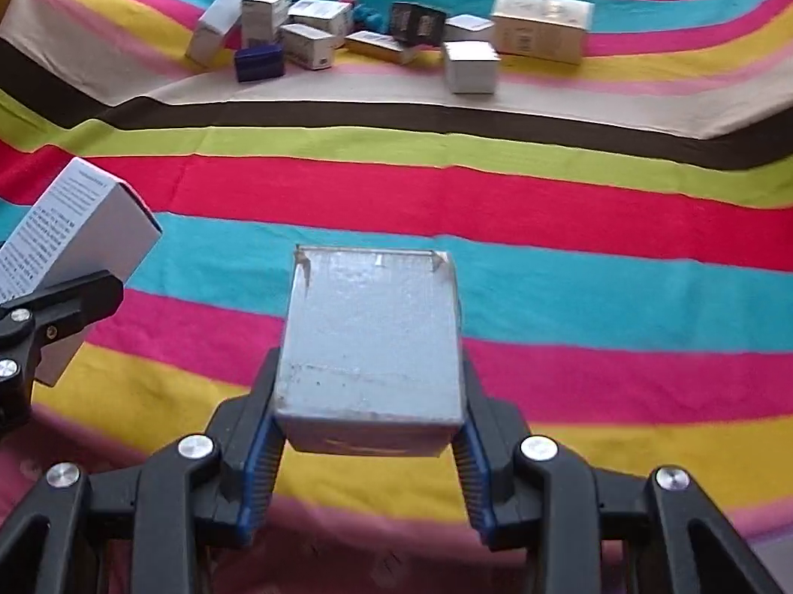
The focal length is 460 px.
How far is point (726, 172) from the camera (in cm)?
28.7
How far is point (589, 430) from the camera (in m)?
0.176
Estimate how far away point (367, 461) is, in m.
0.177
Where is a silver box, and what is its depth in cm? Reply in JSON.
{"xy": [372, 336], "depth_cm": 10.1}
